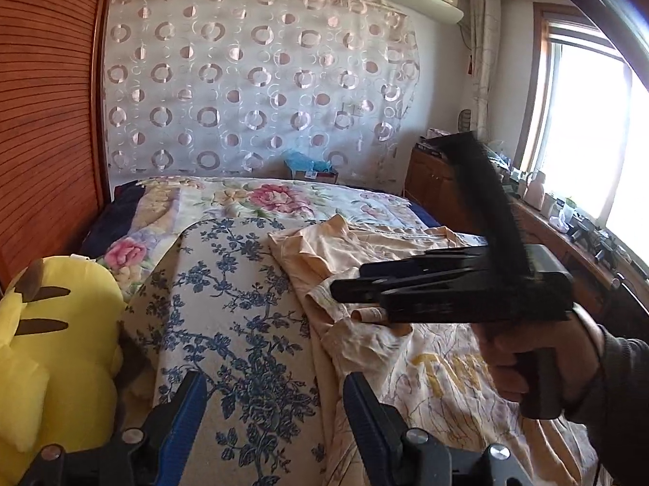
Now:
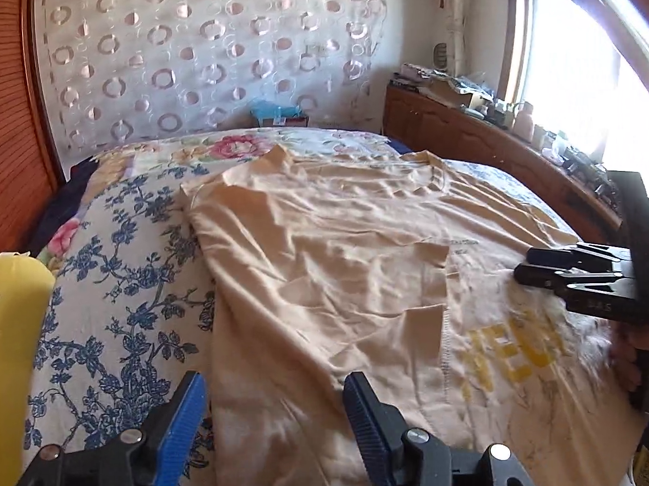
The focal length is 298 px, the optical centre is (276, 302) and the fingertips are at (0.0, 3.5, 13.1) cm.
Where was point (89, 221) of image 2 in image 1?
[191, 248]
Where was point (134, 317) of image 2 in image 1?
[252, 325]
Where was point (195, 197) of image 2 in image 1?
[282, 246]
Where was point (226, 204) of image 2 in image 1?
[304, 256]
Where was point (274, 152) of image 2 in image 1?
[334, 220]
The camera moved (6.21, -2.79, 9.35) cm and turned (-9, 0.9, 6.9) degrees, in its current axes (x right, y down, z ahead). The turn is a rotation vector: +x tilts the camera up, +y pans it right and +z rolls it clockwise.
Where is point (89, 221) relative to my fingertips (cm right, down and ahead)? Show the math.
In image 1: (191, 248)
Lens distortion: too large to triangulate
Depth ≈ 24.1 cm
Right of the camera ≈ -18.3 cm
Down from the camera ≈ -7.9 cm
From the fingertips = (right, down, depth) − fingertips = (-18.3, -7.9, 24.1) − (0.0, 3.5, 13.1) = (-18.3, -11.4, 11.0) cm
Between the fingers? no
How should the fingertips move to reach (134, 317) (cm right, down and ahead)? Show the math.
In image 1: (252, 325)
Lens distortion: too large to triangulate
Depth ≈ 16.8 cm
Right of the camera ≈ -8.8 cm
Down from the camera ≈ 1.0 cm
From the fingertips = (right, down, depth) − fingertips = (-8.8, 1.0, 16.8) − (0.0, 3.5, 13.1) = (-8.8, -2.5, 3.7) cm
Between the fingers? no
